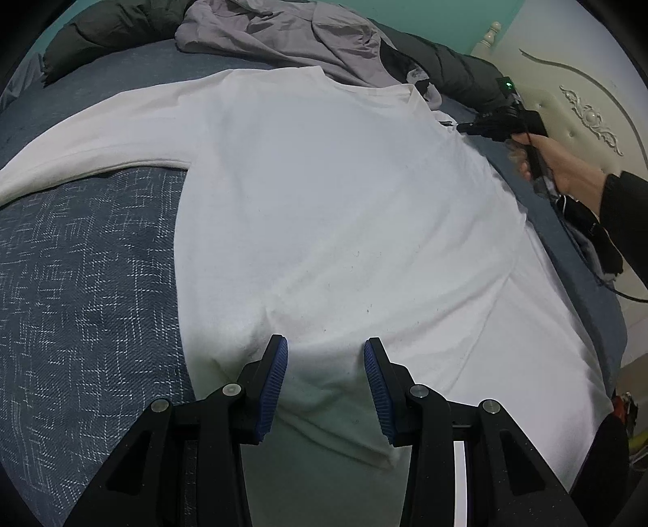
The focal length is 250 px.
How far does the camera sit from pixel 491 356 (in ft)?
0.487

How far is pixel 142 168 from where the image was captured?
0.419 ft

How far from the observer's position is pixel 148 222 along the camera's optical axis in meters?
0.116

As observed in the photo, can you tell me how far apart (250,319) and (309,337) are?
2.9 centimetres

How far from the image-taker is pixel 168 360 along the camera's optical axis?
0.306 ft

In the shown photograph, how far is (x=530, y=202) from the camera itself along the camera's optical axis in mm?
395

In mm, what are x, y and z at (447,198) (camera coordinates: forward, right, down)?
(224, 126, -80)

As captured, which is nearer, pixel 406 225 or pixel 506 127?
pixel 406 225

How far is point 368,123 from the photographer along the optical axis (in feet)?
0.847

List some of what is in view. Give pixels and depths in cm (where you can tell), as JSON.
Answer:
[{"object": "white long-sleeved shirt", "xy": [324, 203], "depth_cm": 16.1}, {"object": "blue bedspread", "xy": [81, 284]}]

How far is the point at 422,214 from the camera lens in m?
0.193

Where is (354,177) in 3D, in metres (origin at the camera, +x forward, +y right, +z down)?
(0.187, 0.025, -0.079)

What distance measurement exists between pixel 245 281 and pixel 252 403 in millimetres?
64

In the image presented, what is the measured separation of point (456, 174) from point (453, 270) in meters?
0.176

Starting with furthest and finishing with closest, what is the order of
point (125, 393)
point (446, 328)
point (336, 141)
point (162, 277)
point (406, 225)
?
point (336, 141) > point (406, 225) > point (446, 328) > point (162, 277) > point (125, 393)

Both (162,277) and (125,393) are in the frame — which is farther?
(162,277)

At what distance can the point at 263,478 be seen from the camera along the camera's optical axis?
0.262 ft

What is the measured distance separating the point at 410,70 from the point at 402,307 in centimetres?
62.7
